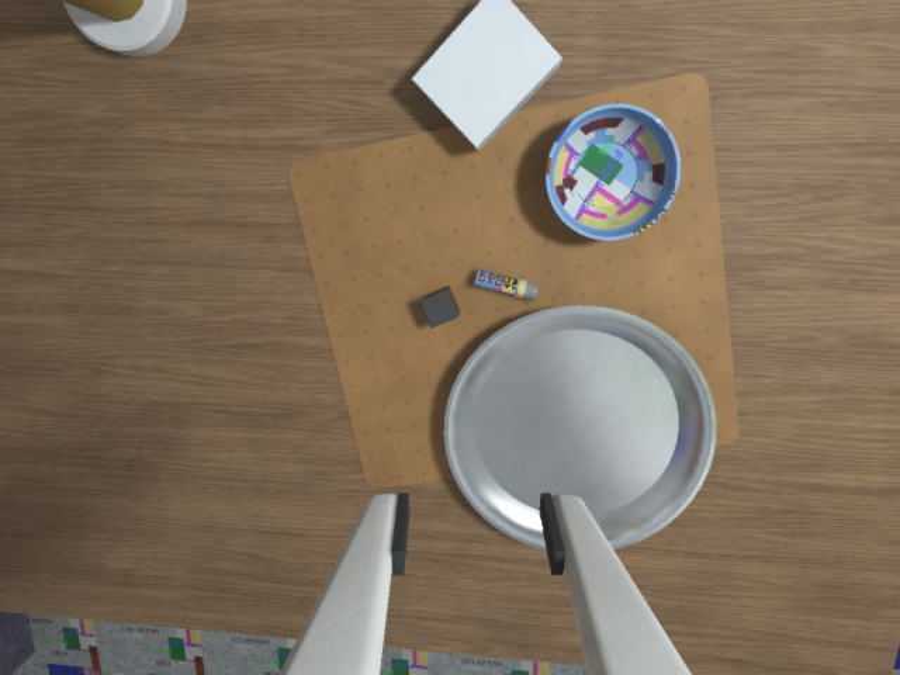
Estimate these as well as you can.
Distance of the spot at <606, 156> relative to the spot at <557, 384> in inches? 7 inches
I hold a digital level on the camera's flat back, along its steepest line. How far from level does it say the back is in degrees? 16 degrees
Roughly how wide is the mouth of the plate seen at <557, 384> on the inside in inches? 8 inches
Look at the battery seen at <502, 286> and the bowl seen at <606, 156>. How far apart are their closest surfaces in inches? 2 inches
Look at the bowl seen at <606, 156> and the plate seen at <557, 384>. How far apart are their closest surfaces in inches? 2 inches
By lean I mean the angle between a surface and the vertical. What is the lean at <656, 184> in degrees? 33 degrees
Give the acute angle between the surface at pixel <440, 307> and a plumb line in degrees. 90 degrees
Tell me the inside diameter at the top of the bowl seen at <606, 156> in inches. 3 inches
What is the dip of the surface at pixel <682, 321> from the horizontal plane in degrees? 0 degrees
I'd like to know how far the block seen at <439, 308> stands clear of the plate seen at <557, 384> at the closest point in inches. 1 inch
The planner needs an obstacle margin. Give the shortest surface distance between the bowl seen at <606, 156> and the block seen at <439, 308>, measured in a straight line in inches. 4 inches
